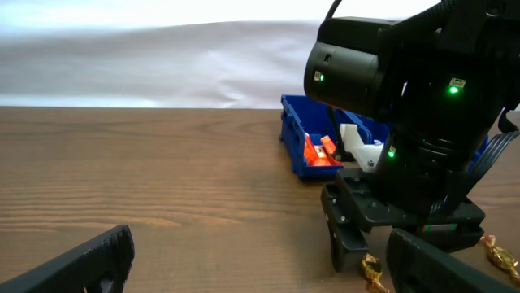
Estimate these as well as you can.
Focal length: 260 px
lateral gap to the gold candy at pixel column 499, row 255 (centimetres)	right by 26.5
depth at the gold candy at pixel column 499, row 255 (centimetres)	29.4
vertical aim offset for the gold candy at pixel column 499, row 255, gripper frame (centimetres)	down by 16.6
